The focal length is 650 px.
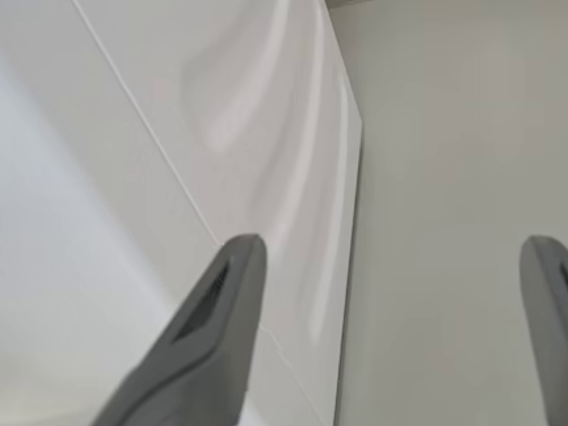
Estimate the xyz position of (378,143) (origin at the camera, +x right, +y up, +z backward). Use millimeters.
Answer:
(104, 76, -698)

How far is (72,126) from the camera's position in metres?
0.241

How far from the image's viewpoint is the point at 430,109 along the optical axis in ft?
2.318

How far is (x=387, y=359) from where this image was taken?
20.41 inches

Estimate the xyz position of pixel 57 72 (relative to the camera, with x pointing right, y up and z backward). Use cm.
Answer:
(-8.0, 5.0, -23.6)

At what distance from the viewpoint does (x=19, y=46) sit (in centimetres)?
21.8

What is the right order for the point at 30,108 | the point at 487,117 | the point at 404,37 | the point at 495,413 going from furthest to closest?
the point at 404,37, the point at 487,117, the point at 495,413, the point at 30,108

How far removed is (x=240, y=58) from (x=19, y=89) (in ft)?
0.622

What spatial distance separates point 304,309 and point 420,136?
300mm

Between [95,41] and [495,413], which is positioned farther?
[495,413]

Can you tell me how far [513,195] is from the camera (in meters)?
0.583

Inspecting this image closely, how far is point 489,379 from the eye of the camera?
47.4cm

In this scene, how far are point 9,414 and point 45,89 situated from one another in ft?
0.782

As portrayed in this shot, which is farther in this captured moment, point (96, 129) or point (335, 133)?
point (335, 133)

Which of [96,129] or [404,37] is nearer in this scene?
[96,129]

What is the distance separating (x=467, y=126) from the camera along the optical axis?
26.31 inches

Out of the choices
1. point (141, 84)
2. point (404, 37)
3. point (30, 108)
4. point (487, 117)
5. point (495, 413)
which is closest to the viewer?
point (30, 108)

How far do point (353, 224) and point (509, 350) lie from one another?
201mm

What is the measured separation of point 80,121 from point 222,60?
13.7cm

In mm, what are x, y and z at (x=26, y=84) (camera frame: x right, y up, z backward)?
(-84, 43, -221)

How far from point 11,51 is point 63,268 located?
0.338 feet

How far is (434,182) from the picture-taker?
2.063ft

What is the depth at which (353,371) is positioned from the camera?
1.710 feet
